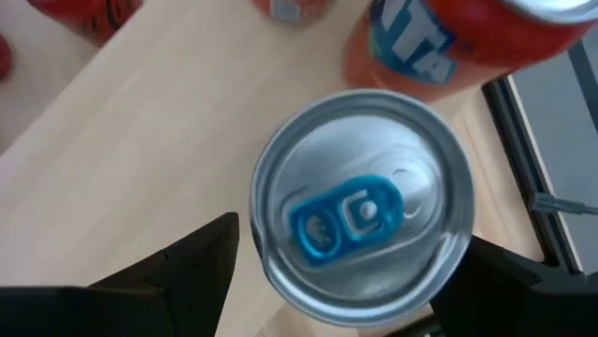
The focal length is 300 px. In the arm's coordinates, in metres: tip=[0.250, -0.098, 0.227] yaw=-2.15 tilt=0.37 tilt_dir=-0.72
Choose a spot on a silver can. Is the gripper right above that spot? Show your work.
Silver can: at (331, 162)
Where the gripper would land: (325, 221)
Gap right in the image: about -0.004 m
Gap up in the image: about 0.020 m
Image right, in the arm's axes = (cos(yaw), sin(yaw)) = (cos(-2.15), sin(-2.15)) = (-0.547, -0.837)
Image up, in the arm's axes = (-sin(yaw), cos(yaw)) = (0.837, -0.547)
Move = gap right * image right + gap up * image up = -0.004 * (-0.547, -0.837) + 0.020 * (0.837, -0.547) = (0.019, -0.008) m
New position = tip + move = (0.250, -0.098) + (0.019, -0.008) = (0.269, -0.106) m
Length of the move = sqrt(0.019^2 + (-0.008)^2) = 0.021 m
Lined up (within 0.02 m)? 0.021 >= 0.02, so no
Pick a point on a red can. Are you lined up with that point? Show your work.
Red can: at (431, 47)
Where the gripper would land: (325, 221)
Gap right in the image: about 0.035 m
Gap up in the image: about 0.060 m
Image right, in the arm's axes = (cos(yaw), sin(yaw)) = (cos(-2.15), sin(-2.15)) = (-0.547, -0.837)
Image up, in the arm's axes = (-sin(yaw), cos(yaw)) = (0.837, -0.547)
Move = gap right * image right + gap up * image up = 0.035 * (-0.547, -0.837) + 0.060 * (0.837, -0.547) = (0.031, -0.062) m
New position = tip + move = (0.250, -0.098) + (0.031, -0.062) = (0.281, -0.160) m
Length of the move = sqrt(0.031^2 + (-0.062)^2) = 0.069 m
Lined up (within 0.02 m)? 0.069 >= 0.02, so no
